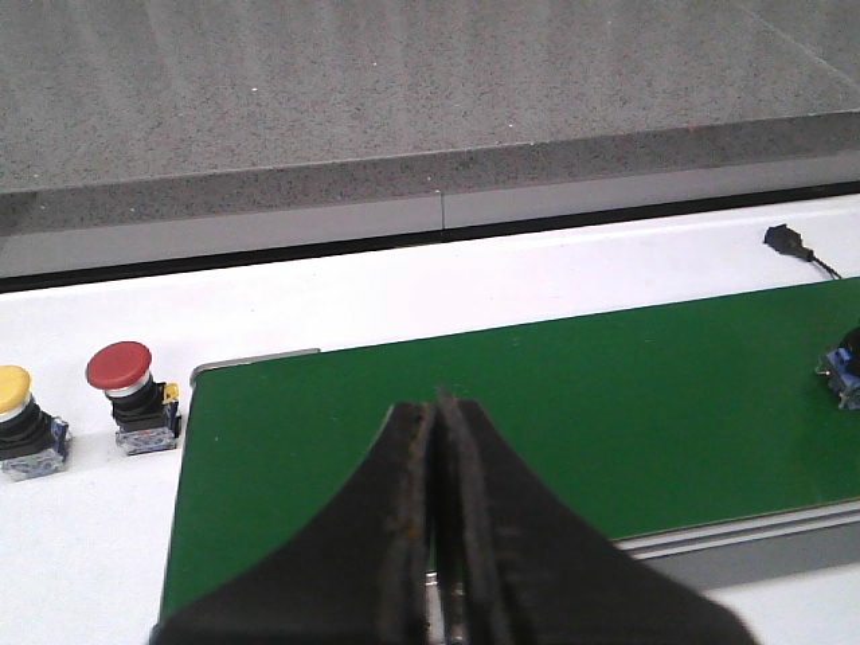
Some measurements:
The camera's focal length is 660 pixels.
In the depth comparison of the black connector and the red button, the closer one is the red button.
A gripper closing on the red button needs an opening of about 0.037 meters.
Measured in 3D, the distance from the red button near (124, 376) to the black connector near (785, 242) is 0.520 meters.
